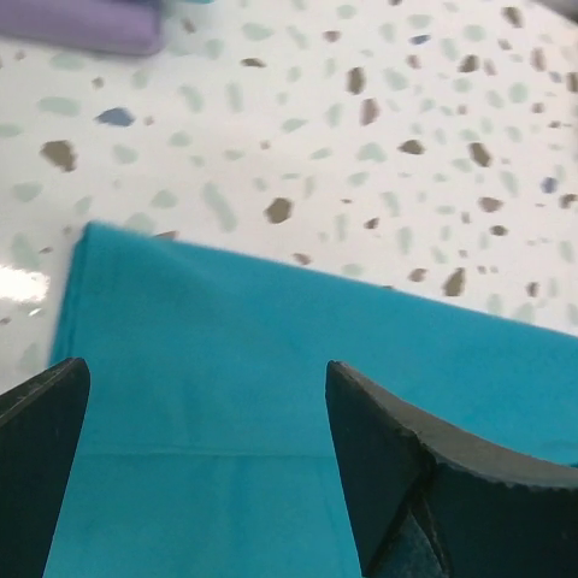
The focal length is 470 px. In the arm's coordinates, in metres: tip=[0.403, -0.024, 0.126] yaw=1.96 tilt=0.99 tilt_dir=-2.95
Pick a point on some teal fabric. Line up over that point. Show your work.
Teal fabric: pixel (206, 476)
Spot straight below the gripper: (154, 362)
Error right in the picture ~ 0.031 m
Error up in the picture ~ -0.062 m
Picture right, in the arm's axes = (cos(yaw), sin(yaw)) = (cos(1.96), sin(1.96)) = (-0.379, 0.925)
Picture up, in the arm's axes = (-sin(yaw), cos(yaw)) = (-0.925, -0.379)
Move = error right * picture right + error up * picture up = 0.031 * (-0.379, 0.925) + (-0.062) * (-0.925, -0.379) = (0.046, 0.052) m
Goal = tip + move = (0.403, -0.024) + (0.046, 0.052) = (0.449, 0.028) m
Length of the move = sqrt(0.046**2 + 0.052**2) = 0.069 m
Lined up before the move (within 0.02 m)? 0.069 >= 0.02, so no
